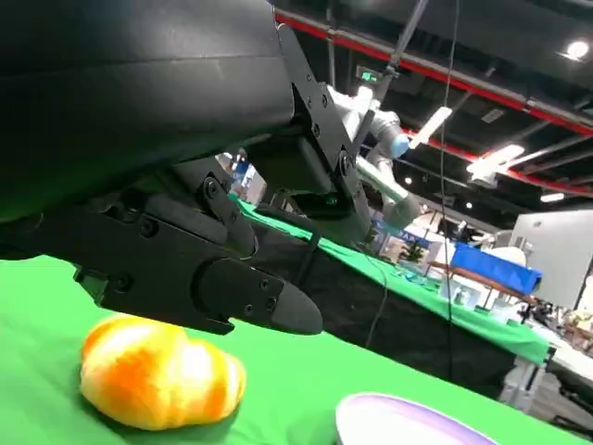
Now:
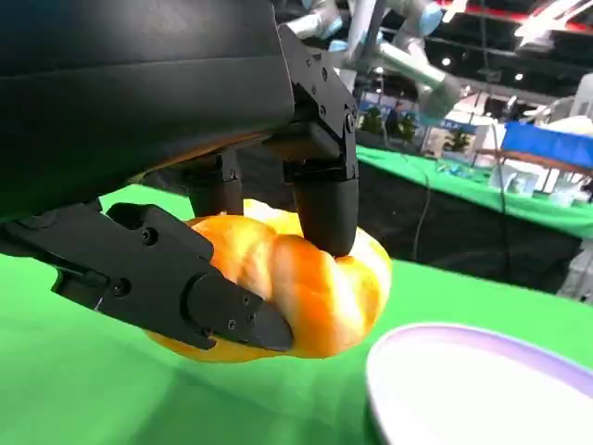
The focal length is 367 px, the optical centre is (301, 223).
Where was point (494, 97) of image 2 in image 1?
[447, 219]
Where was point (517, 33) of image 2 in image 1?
[468, 169]
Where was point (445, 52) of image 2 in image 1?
[408, 173]
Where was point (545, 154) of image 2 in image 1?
[486, 274]
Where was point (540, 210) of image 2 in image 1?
[480, 324]
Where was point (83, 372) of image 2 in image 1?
hidden
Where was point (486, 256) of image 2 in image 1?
[432, 360]
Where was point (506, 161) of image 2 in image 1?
[454, 276]
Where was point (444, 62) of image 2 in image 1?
[407, 181]
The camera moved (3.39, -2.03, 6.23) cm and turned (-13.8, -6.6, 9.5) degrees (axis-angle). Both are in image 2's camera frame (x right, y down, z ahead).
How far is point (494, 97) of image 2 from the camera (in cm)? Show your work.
Match in image 1: (447, 219)
Lens distortion: small
Corrected for the turn = (447, 219) rotated by (13.8, 6.6, -9.5) degrees = (495, 95)
Shift in y = 95 - 97 = -2 px, too small to triangulate
Depth ~ 545.4 cm
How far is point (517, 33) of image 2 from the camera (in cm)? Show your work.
Match in image 1: (468, 169)
Lens distortion: small
Corrected for the turn = (468, 169) rotated by (13.8, 6.6, -9.5) degrees = (517, 31)
Shift in y = 31 - 33 = -2 px, too small to triangulate
Depth ~ 515.6 cm
